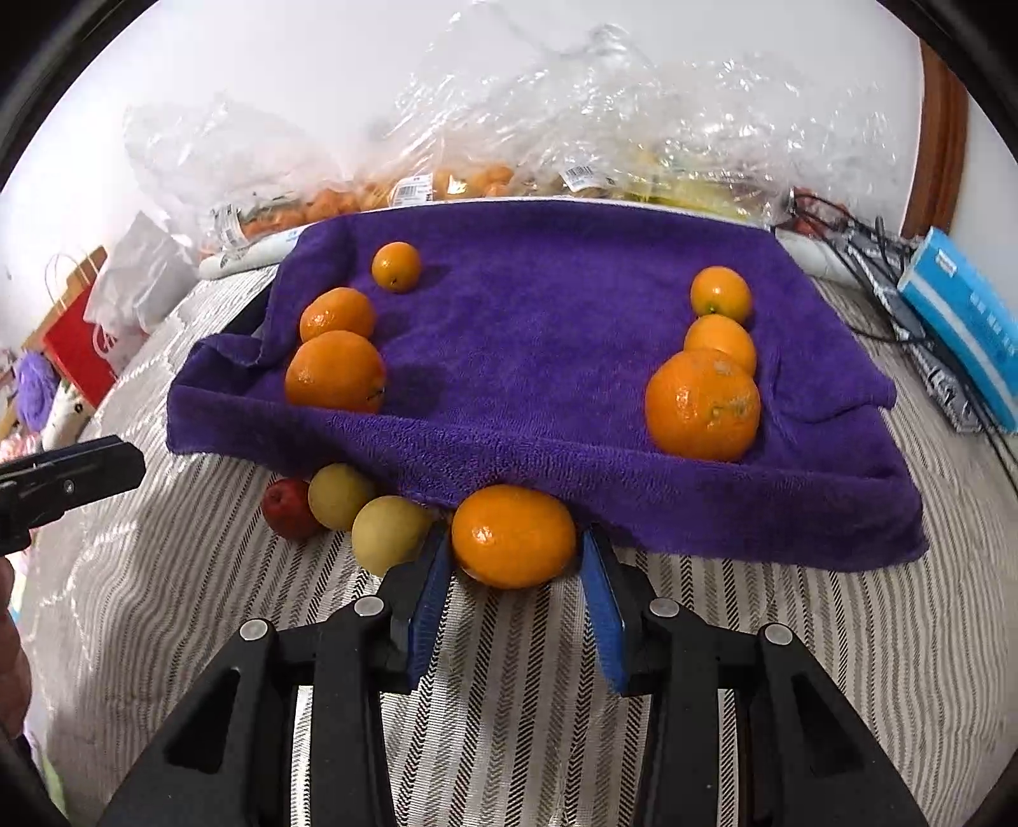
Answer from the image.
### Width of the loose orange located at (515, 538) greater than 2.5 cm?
Yes

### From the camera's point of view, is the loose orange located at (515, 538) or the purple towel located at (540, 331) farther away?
The purple towel

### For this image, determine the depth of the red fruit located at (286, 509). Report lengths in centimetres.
12.3 cm

